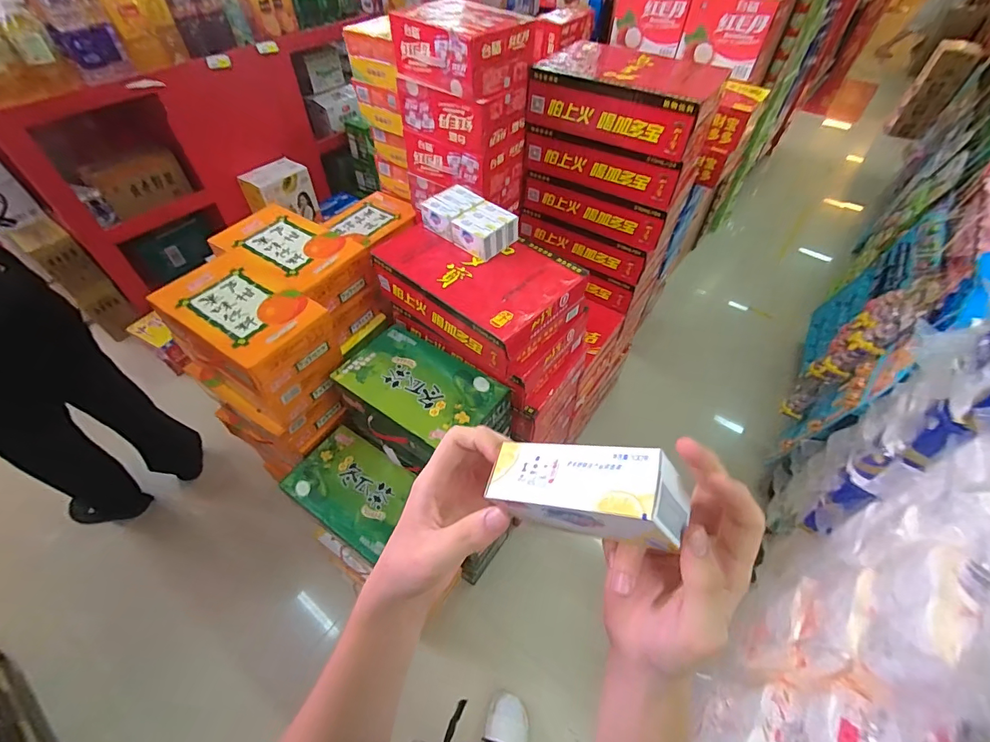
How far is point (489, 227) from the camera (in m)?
0.919
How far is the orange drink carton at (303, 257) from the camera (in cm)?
112.5
